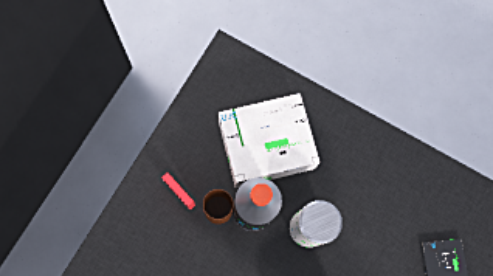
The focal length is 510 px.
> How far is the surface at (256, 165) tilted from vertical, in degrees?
90°
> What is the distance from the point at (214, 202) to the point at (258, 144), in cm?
13 centimetres
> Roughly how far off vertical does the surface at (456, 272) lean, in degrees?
90°
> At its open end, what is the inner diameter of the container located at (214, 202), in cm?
5 centimetres
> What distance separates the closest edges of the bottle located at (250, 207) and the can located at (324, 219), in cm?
3 centimetres
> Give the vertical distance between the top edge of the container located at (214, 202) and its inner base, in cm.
8 centimetres
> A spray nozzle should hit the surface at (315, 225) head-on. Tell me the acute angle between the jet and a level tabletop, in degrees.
90°
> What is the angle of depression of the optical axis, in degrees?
75°
